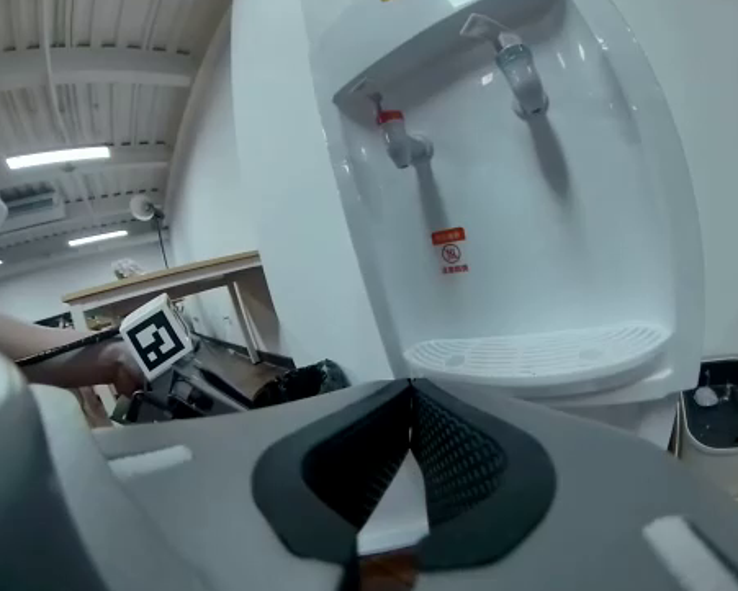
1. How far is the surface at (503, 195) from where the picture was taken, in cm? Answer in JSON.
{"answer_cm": 17.1}
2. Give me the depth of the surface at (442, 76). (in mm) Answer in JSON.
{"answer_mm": 161}
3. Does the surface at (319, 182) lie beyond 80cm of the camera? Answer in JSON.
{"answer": false}
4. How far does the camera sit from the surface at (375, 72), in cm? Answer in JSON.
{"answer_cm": 17.8}
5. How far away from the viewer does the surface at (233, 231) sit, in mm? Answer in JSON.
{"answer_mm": 1644}
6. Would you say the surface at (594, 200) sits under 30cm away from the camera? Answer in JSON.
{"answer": true}
